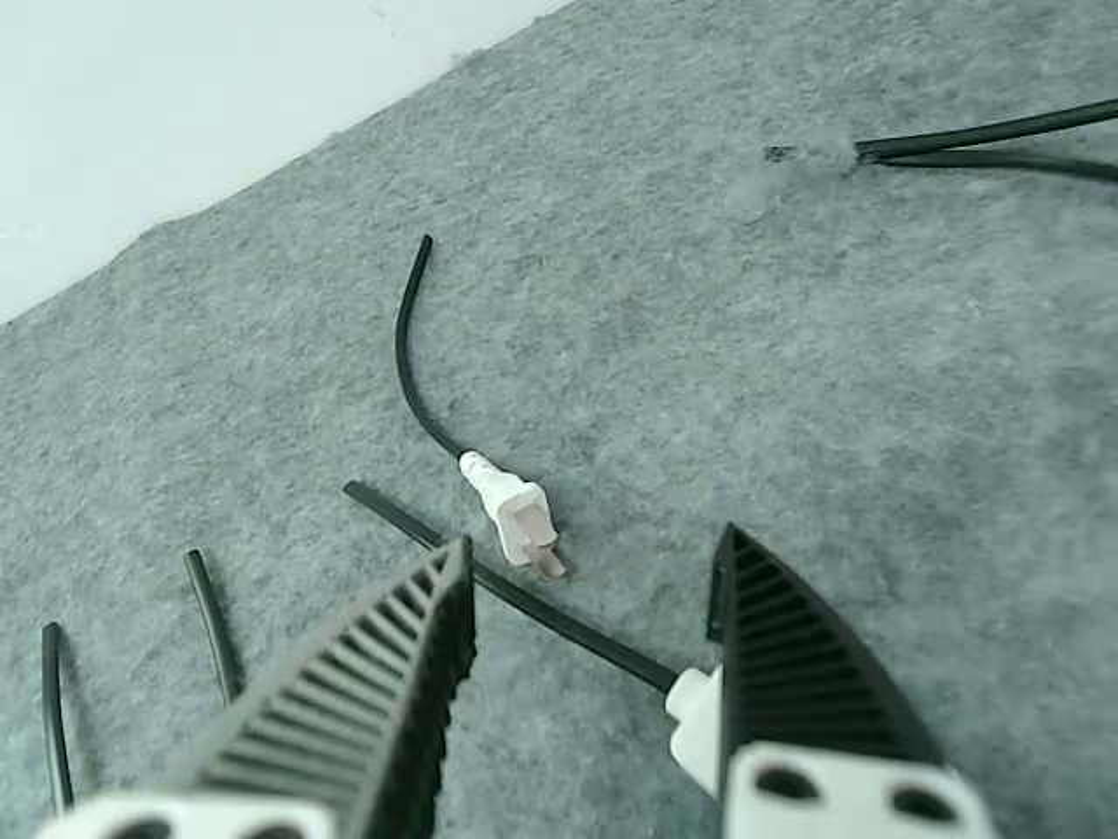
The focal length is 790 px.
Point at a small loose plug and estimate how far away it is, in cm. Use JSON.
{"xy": [521, 526], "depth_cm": 20.4}
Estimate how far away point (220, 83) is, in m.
0.379
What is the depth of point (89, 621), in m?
0.269
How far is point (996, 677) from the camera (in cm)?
16.7
